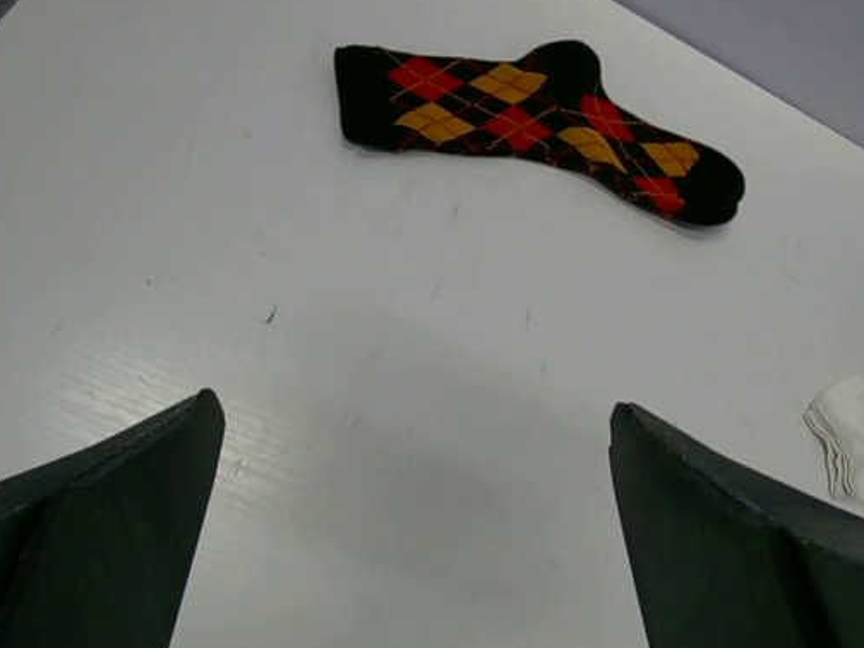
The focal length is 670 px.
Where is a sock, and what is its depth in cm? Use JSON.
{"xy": [540, 107], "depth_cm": 48.7}
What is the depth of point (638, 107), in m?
0.538
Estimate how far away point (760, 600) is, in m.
0.078
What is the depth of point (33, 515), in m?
0.082
